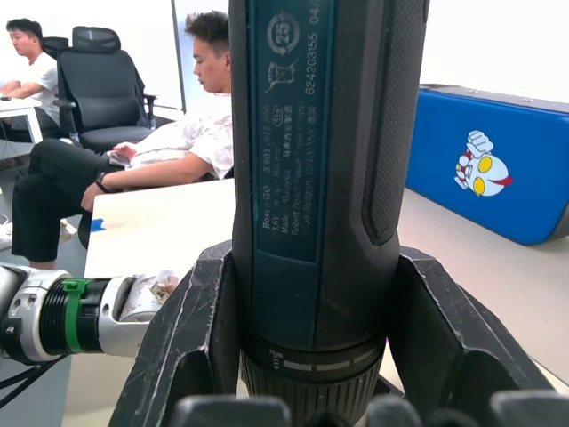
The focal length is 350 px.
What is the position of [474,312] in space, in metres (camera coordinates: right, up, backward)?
(0.033, -0.018, -0.060)

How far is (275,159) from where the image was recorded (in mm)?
61

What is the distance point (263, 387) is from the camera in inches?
3.14

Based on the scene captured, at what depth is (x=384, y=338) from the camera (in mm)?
81

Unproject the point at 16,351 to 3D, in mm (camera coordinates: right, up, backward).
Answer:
(-183, -95, -231)

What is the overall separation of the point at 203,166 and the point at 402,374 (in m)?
1.05

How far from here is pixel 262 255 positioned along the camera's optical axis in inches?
2.67

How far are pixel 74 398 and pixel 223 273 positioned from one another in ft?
1.00

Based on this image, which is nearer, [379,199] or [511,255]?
[379,199]

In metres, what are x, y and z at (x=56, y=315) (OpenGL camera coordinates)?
(-0.161, -0.073, -0.240)

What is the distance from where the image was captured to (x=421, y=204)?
640 mm

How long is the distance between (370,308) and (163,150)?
53.12 inches

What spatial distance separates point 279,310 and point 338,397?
1.03 inches

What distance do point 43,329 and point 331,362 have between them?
0.25 m

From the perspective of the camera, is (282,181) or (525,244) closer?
(282,181)

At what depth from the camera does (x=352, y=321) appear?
70mm

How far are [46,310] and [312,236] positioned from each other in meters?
0.26

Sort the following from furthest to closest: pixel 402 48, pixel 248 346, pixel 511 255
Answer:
pixel 511 255 > pixel 248 346 > pixel 402 48

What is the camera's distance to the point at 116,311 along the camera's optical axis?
0.24 meters

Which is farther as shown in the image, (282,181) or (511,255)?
(511,255)

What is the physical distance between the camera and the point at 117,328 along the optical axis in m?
0.23

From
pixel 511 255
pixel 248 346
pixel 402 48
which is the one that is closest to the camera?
pixel 402 48

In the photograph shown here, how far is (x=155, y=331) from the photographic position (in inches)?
2.38
